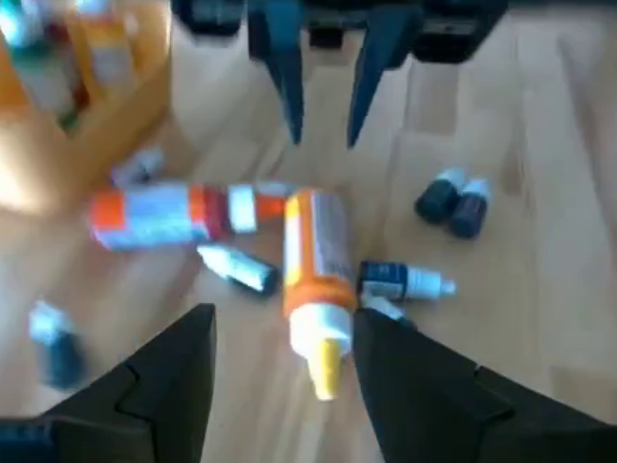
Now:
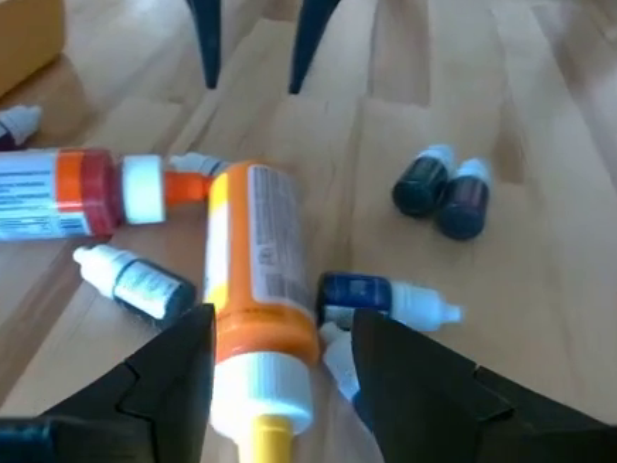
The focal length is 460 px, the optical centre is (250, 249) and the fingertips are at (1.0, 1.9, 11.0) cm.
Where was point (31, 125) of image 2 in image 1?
[158, 164]
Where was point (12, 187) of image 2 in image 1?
[163, 211]
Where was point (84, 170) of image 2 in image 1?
[205, 199]
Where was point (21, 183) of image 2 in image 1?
[169, 208]
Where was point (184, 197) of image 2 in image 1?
[269, 213]
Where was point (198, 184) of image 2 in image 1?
[278, 204]
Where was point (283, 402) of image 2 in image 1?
[336, 331]
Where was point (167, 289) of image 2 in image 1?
[260, 271]
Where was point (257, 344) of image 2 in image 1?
[319, 299]
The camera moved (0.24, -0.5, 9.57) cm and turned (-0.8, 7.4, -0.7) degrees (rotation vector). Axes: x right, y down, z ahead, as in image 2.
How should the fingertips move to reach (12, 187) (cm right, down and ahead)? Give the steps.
Match in image 1: (163, 211)
Lens distortion: small
With the camera's turn undone = (163, 211) rotated by (0.8, -7.4, 0.7) degrees = (100, 202)
Parallax in x = 100 - 12 = 88 px
Pixels from centre = 100 - 250 = -150 px
Depth = (focal length * move right - pixels from centre * move ahead) / parallax = (460 * 0.24 - (-150) * 9.57) / 88 = (110.4 - (-1435.5)) / 88 = 1545.9 / 88 = 17.6 cm
Right of the camera = (x - centre x) * depth / focal length = (12 - 250) * 17.6 / 460 = -9.1 cm
Down from the camera = (y - centre y) * depth / focal length = (187 - 249) * 17.6 / 460 = -2.4 cm
Offset = (right, down, depth) - fingertips = (-9.1, -2.4, 17.6) - (1.0, 1.9, 11.0) = (-10.1, -4.3, 6.6) cm
Would the fingertips close on that exact spot? no
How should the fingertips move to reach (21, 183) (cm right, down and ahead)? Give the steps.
Match in image 1: (169, 208)
Lens distortion: small
With the camera's turn undone = (169, 208) rotated by (0.8, -7.4, 0.7) degrees = (106, 199)
Parallax in x = 106 - 21 = 85 px
Pixels from centre = 106 - 250 = -144 px
Depth = (focal length * move right - pixels from centre * move ahead) / parallax = (460 * 0.24 - (-144) * 9.57) / 85 = (110.4 - (-1378.08)) / 85 = 1488.48 / 85 = 17.5 cm
Right of the camera = (x - centre x) * depth / focal length = (21 - 250) * 17.5 / 460 = -8.7 cm
Down from the camera = (y - centre y) * depth / focal length = (183 - 249) * 17.5 / 460 = -2.5 cm
Offset = (right, down, depth) - fingertips = (-8.7, -2.5, 17.5) - (1.0, 1.9, 11.0) = (-9.7, -4.4, 6.5) cm
Would the fingertips close on that exact spot? no
